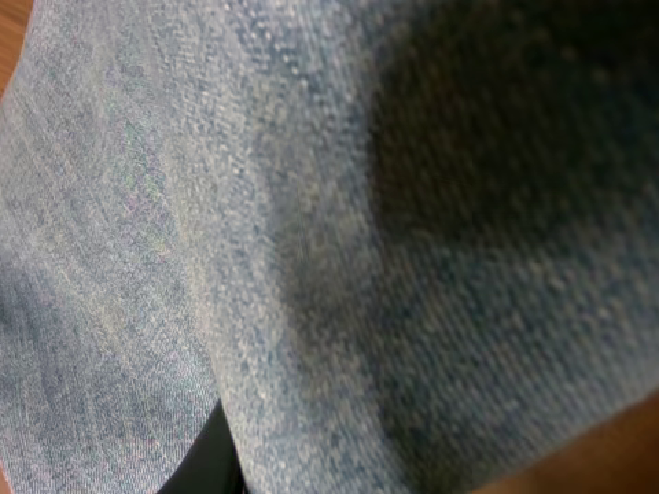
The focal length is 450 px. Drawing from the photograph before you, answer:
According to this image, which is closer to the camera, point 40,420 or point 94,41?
point 94,41

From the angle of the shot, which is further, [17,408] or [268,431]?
[17,408]

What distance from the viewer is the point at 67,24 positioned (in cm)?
16.0

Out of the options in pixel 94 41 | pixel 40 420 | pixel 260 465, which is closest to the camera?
pixel 260 465

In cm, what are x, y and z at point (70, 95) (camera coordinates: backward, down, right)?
(-16.6, -5.9, -10.1)

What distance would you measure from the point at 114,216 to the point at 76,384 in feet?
0.25

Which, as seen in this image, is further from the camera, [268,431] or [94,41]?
[94,41]

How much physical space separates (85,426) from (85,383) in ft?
0.06

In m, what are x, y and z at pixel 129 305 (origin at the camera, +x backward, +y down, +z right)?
(-0.172, 0.023, -0.080)

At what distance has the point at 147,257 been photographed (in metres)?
0.17

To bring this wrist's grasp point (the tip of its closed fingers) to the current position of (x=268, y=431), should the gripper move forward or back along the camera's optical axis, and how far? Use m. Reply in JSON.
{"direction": "back", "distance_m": 0.019}

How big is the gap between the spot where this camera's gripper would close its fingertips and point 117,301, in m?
0.11

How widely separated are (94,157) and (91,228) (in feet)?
0.09

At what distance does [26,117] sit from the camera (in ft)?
0.57

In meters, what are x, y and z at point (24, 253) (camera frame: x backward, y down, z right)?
(-0.181, 0.003, -0.131)

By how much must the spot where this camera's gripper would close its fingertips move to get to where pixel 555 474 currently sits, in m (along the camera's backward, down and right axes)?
(-0.067, 0.046, 0.087)

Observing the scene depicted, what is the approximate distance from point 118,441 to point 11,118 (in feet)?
0.46

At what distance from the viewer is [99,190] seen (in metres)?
0.17

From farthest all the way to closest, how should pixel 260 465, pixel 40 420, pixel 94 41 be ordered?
pixel 40 420, pixel 94 41, pixel 260 465

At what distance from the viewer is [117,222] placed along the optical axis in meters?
0.17

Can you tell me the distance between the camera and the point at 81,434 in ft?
0.60

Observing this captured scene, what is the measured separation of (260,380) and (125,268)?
0.369 feet

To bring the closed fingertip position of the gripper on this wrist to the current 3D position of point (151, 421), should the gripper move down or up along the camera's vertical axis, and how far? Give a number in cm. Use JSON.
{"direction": "down", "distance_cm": 3.7}

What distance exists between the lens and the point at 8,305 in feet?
0.61

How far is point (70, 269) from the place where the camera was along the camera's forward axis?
177 mm

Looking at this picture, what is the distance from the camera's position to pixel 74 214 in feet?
0.57

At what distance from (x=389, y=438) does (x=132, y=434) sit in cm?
14.1
